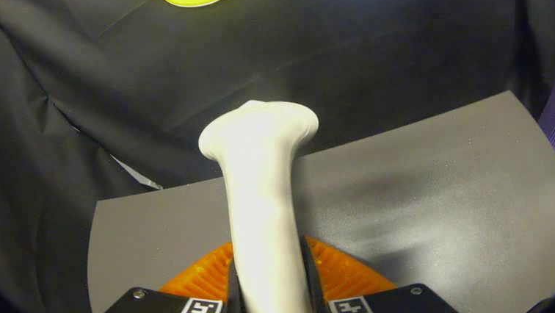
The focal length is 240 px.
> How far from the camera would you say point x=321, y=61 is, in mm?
553mm.
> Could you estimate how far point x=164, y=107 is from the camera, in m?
0.604m.
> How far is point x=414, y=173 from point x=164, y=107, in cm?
63.3cm.
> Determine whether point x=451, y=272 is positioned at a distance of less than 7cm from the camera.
No.
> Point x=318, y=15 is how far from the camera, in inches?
17.9in.
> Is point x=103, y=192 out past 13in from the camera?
Yes.
